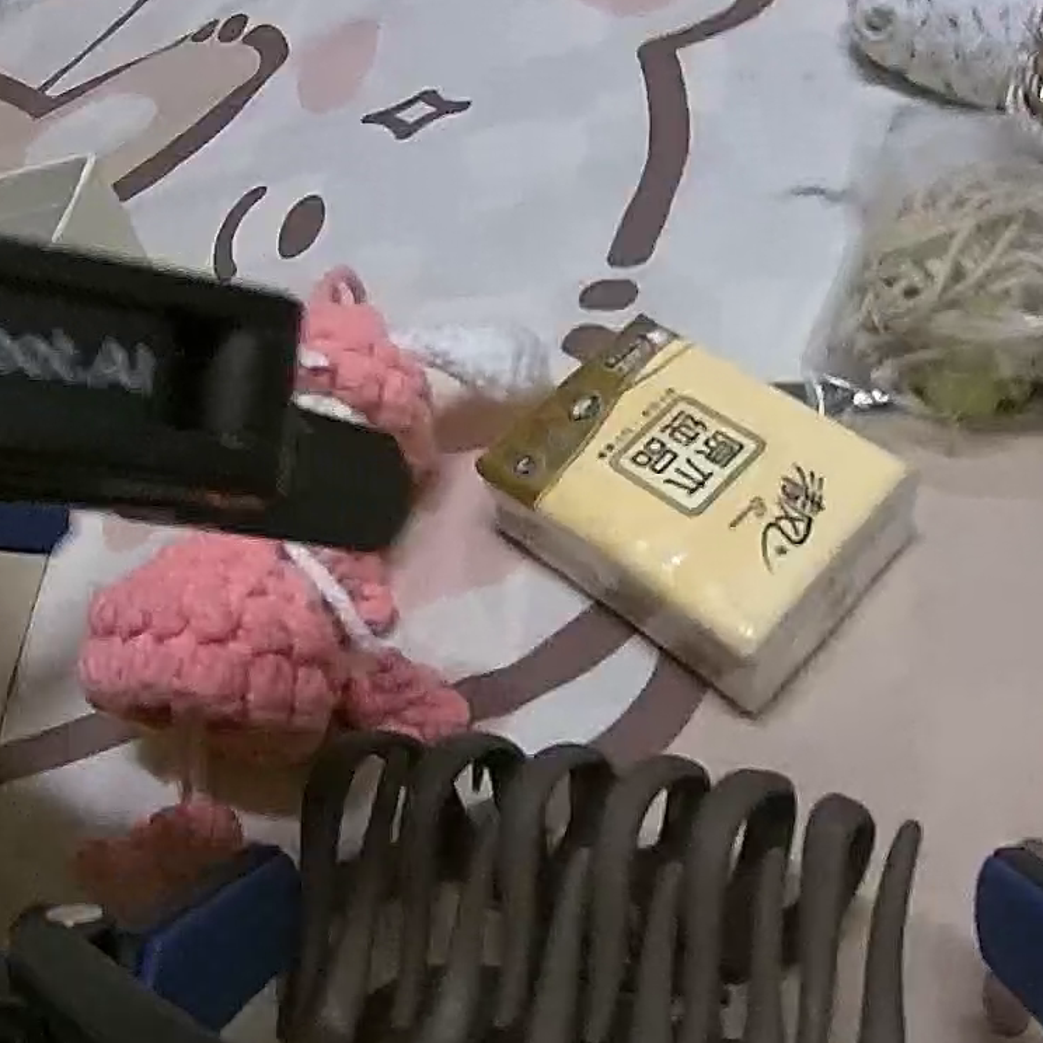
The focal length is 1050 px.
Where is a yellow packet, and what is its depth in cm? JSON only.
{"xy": [682, 489], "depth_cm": 19.7}
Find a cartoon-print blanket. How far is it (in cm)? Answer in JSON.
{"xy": [572, 90], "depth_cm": 29.9}
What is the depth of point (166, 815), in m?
0.192
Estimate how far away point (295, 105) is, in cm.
31.9
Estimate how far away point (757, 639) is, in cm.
18.2
